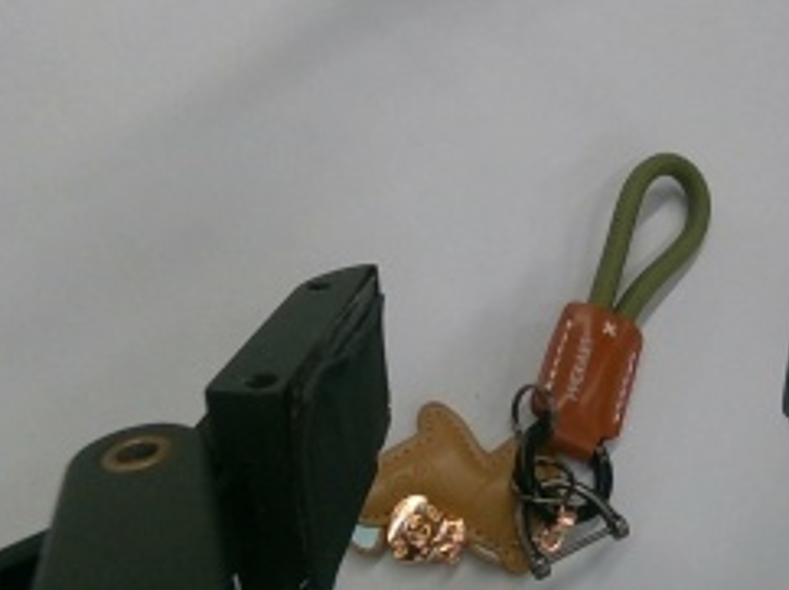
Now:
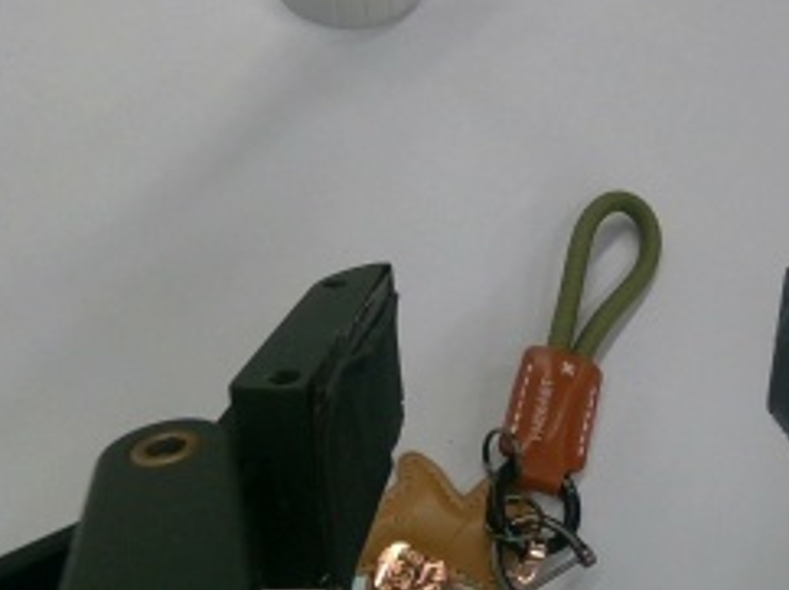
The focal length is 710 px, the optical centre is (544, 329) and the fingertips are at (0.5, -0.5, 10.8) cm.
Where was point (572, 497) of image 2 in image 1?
[604, 464]
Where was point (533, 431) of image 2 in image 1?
[568, 390]
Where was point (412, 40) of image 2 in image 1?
out of view
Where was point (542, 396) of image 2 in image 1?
[581, 354]
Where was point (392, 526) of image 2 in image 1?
[411, 477]
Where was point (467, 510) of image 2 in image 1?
[491, 468]
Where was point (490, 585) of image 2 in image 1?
[513, 549]
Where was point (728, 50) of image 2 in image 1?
[786, 28]
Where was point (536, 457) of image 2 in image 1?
[570, 419]
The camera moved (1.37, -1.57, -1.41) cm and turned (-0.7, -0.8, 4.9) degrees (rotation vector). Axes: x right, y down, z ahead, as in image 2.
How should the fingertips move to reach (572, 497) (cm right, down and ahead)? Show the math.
In image 1: (604, 464)
Lens distortion: small
With the camera's turn undone = (604, 464) rotated by (0.7, 0.8, -4.9) degrees = (625, 449)
Shift in x = 625 - 572 = 53 px
Pixels from centre = 625 - 544 = 81 px
Depth = (focal length × move right - pixels from centre × move ahead) / shift = (710 × 1.37 - 81 × (-1.41)) / 53 = (972.7 - (-114.21)) / 53 = 1086.91 / 53 = 20.5 cm
Right of the camera = (x - centre x) × depth / focal length = (572 - 544) × 20.5 / 710 = 0.8 cm
Down from the camera = (y - centre y) × depth / focal length = (497 - 329) × 20.5 / 710 = 4.9 cm
From the fingertips = (right, down, depth) - fingertips = (0.8, 4.9, 20.5) - (0.5, -0.5, 10.8) = (0.3, 5.4, 9.7) cm
Would closing now pinch that exact spot? no
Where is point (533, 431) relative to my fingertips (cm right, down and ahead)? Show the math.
In image 1: (568, 390)
Lens distortion: small
With the camera's turn undone = (568, 390) rotated by (0.7, 0.8, -4.9) degrees = (583, 379)
Shift in y = 379 - 431 = -52 px
Pixels from centre = 379 - 329 = 50 px
Depth = (focal length × move down - pixels from centre × move ahead) / shift = (710 × (-1.57) - 50 × (-1.41)) / (-52) = (-1114.7 - (-70.5)) / (-52) = -1044.2 / (-52) = 20.1 cm
Right of the camera = (x - centre x) × depth / focal length = (533 - 544) × 20.1 / 710 = -0.3 cm
Down from the camera = (y - centre y) × depth / focal length = (431 - 329) × 20.1 / 710 = 2.9 cm
From the fingertips = (right, down, depth) - fingertips = (-0.3, 2.9, 20.1) - (0.5, -0.5, 10.8) = (-0.8, 3.4, 9.3) cm
Would closing now pinch that exact spot? no
